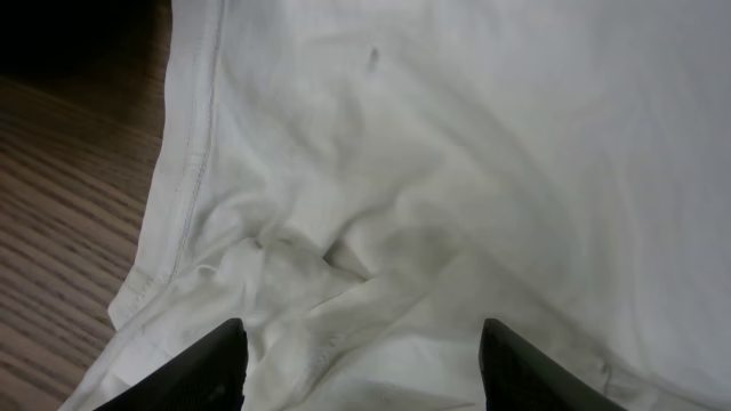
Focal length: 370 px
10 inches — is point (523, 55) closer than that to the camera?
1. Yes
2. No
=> 1
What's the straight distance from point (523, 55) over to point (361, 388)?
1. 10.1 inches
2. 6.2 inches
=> 2
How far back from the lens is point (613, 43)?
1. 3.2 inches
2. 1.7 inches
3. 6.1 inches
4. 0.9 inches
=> 3
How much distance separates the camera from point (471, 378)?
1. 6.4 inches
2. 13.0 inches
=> 1
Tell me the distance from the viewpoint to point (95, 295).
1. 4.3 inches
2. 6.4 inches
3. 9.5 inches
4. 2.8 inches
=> 2
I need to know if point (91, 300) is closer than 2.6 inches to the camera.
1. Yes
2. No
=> 2
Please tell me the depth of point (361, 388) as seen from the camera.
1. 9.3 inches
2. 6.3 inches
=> 2
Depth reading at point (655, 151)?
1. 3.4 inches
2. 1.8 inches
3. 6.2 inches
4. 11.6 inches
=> 3
